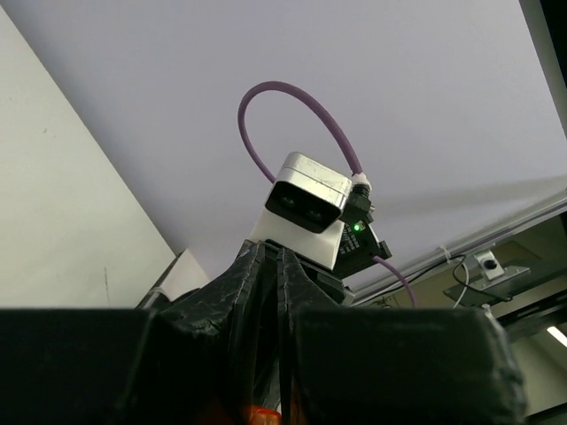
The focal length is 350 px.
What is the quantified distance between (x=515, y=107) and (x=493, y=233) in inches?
10.78

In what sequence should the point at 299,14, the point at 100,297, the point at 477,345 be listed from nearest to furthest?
the point at 477,345 < the point at 100,297 < the point at 299,14

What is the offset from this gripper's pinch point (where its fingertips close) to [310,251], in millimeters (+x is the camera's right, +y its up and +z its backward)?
(24, -7, -77)

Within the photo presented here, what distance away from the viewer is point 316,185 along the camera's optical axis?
193mm

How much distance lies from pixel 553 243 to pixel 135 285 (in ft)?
9.841

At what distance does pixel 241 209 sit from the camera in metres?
0.807

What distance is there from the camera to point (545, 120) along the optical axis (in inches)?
28.57

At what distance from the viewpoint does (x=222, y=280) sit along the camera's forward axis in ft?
0.332

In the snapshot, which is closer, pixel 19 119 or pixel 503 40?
pixel 19 119

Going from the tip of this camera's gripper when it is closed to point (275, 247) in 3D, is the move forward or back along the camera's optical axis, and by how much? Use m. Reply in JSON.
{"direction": "forward", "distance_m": 0.071}

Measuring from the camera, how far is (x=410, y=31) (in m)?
0.683

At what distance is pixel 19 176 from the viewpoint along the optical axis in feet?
1.650

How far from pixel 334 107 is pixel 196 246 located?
1.480ft

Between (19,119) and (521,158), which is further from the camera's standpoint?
(521,158)

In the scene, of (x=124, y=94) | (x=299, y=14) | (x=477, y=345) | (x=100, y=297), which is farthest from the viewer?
(x=124, y=94)

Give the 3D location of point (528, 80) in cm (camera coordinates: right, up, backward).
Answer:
(50.1, 27.8, -70.4)

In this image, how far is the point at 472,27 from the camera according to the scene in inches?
26.71

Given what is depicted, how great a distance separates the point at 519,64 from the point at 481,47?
0.286ft

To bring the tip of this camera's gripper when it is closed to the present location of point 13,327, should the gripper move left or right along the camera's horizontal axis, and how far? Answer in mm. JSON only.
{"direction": "left", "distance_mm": 20}

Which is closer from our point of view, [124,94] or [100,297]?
[100,297]

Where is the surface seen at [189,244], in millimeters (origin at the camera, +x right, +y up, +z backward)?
(-227, -70, -837)

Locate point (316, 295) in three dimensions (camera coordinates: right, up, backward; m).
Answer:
(0.009, -0.021, -0.091)

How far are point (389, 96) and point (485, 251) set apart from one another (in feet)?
1.366

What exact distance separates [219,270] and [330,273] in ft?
2.171

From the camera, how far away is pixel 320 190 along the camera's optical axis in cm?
19.2

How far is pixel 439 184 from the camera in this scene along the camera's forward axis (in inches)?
30.38

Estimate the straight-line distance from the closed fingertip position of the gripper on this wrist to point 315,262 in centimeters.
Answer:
8.3
